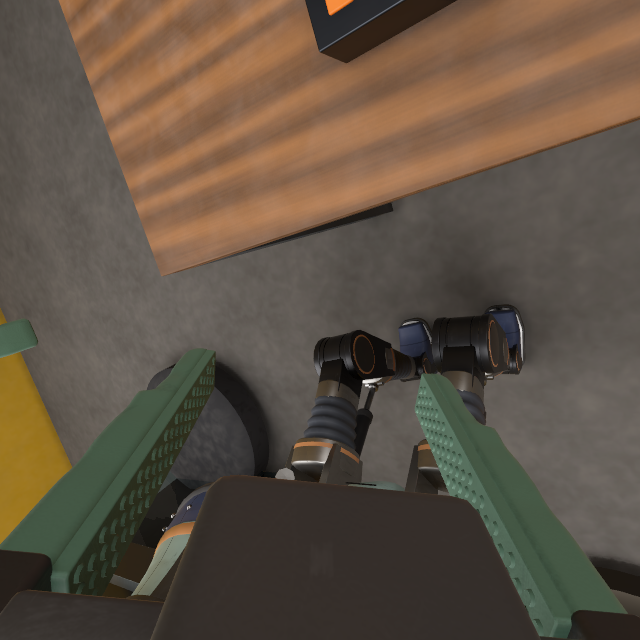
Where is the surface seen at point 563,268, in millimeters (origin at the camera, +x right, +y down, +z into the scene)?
(620, -131, 1064)

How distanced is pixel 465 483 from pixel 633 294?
1.151 m

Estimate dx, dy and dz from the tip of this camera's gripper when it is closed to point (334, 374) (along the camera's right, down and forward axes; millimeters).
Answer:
(32, 92, 727)

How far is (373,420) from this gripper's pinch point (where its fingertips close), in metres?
1.404

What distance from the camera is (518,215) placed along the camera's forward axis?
107.8cm

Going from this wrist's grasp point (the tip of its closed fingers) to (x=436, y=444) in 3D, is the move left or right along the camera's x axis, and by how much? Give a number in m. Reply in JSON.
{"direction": "right", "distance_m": 0.040}

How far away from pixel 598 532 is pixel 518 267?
0.826 metres

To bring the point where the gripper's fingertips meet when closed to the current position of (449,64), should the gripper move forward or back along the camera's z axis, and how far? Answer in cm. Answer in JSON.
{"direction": "forward", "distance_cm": 20.7}

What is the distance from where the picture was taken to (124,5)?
0.534 meters

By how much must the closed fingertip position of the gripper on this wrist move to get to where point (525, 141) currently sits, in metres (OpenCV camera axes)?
(0.180, -0.180, 0.197)

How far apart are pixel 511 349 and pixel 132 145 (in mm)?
964

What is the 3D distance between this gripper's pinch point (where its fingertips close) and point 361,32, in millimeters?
336

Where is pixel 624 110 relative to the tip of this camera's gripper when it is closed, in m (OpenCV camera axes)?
(0.238, -0.187, 0.158)

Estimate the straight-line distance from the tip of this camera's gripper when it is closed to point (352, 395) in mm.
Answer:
741

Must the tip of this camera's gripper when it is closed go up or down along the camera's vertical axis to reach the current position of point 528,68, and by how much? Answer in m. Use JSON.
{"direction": "up", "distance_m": 0.233}

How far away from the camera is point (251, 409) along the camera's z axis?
1725 mm

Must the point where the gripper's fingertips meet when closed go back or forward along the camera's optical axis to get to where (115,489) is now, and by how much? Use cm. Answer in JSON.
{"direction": "back", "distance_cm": 8.0}

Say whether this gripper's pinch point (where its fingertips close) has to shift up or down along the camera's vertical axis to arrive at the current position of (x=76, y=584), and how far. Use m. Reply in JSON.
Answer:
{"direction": "down", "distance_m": 0.021}

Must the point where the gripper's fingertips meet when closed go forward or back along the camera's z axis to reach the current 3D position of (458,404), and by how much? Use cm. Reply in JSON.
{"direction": "back", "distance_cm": 2.5}

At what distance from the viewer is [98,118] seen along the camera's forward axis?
1.745m
